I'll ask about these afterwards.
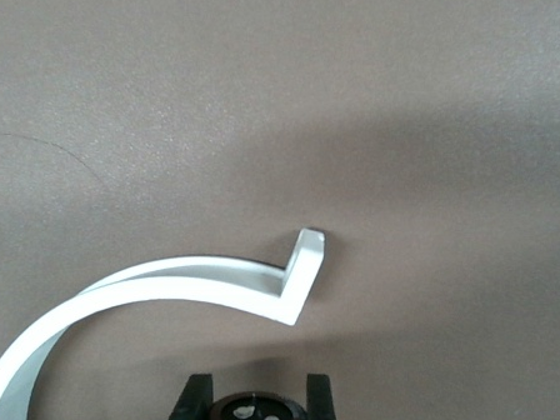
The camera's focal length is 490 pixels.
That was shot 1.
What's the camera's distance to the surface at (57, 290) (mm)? 179 mm
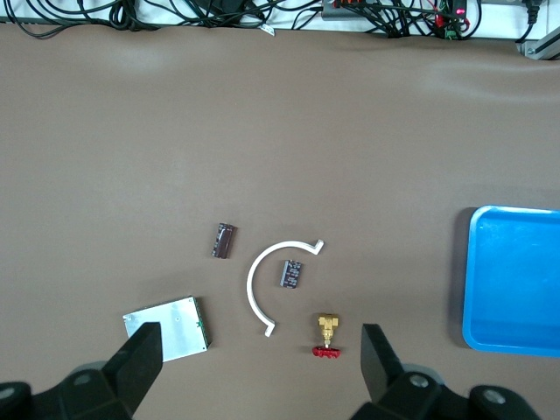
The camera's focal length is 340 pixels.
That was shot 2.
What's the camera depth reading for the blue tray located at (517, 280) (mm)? 635 mm
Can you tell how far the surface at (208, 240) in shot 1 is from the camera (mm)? 173 mm
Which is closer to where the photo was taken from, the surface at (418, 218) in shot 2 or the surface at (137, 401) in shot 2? the surface at (137, 401) in shot 2
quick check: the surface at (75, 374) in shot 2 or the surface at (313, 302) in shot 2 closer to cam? the surface at (75, 374) in shot 2
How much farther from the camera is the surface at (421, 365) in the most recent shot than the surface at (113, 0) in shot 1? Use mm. 466 mm
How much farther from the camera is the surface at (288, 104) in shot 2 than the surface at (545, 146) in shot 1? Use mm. 484 mm
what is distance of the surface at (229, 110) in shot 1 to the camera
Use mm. 167 mm
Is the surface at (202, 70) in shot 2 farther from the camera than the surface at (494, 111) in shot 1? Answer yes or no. yes
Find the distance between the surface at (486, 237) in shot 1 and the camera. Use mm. 167 mm
